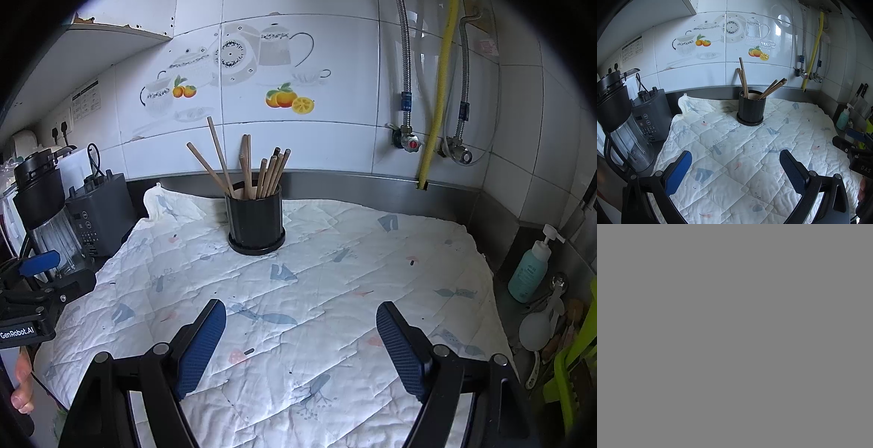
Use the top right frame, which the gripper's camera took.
- Find the real distance, not the image one, between the holder near <751, 108> and the chopsticks near <745, 82>.
- 11.5cm
- Estimate depth: the spot at <814, 169>.
- 23.2cm
- Quick one: depth of the spot at <714, 122>?
- 41.8cm
- How far is the holder near <751, 108> from where the picture was taken?
- 37.3cm
